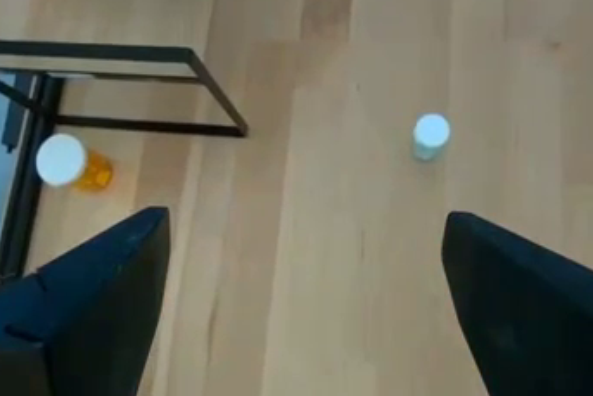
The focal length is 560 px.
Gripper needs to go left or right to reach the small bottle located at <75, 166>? left
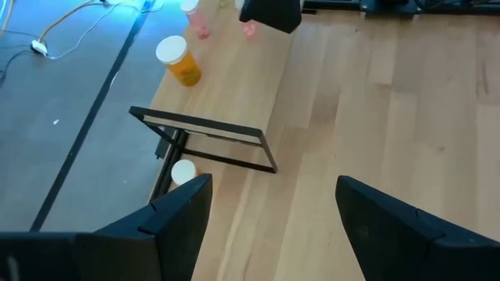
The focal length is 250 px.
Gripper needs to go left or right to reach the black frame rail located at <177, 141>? left
